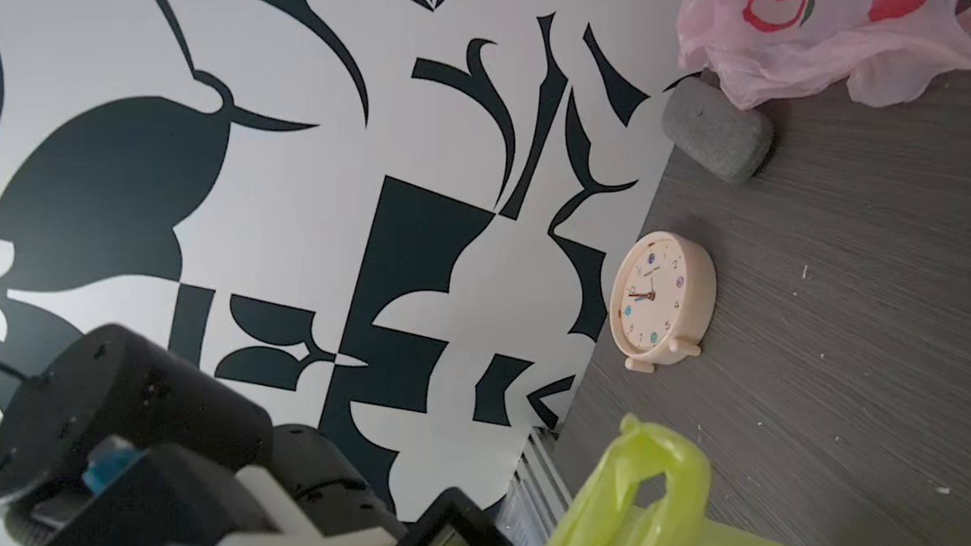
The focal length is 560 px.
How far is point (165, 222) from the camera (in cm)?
55.0
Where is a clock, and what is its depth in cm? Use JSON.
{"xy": [661, 304], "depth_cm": 54.7}
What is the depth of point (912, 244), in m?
0.37
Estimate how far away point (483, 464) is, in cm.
78.8
